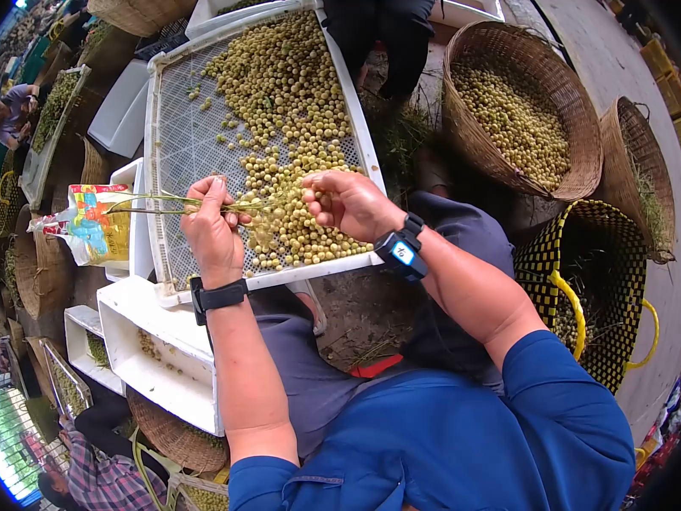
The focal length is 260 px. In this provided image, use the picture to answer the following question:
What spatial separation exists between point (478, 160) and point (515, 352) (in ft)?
1.79

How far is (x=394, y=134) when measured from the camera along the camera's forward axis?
70.7 centimetres

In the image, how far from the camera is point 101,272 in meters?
0.83

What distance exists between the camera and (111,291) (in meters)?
0.50

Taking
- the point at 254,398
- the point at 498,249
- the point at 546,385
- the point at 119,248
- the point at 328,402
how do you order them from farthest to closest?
the point at 119,248, the point at 328,402, the point at 498,249, the point at 254,398, the point at 546,385

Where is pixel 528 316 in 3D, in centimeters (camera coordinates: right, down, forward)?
(24.9, 8.1, 27.3)

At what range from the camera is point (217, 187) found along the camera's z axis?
29.1cm

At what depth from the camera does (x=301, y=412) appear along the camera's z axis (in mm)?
385

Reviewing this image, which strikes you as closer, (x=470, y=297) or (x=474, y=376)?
(x=470, y=297)

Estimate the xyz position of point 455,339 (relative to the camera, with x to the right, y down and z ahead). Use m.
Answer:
(0.198, 0.145, 0.404)

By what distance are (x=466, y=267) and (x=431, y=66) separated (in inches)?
40.21

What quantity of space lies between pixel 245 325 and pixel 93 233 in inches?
28.52

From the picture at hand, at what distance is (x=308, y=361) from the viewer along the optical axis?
435 mm

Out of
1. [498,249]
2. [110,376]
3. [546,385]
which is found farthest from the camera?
[110,376]

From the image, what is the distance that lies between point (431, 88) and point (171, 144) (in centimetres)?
95.3

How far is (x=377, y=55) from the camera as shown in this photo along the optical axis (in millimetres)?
884

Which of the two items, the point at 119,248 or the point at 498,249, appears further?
the point at 119,248

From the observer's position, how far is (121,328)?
1.839 feet

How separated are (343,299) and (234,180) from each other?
0.52 m

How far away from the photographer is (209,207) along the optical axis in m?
0.27

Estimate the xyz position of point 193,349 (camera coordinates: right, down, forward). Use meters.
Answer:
(-0.302, 0.195, 0.454)

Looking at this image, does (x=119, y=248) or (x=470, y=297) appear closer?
(x=470, y=297)

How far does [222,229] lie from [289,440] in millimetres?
301
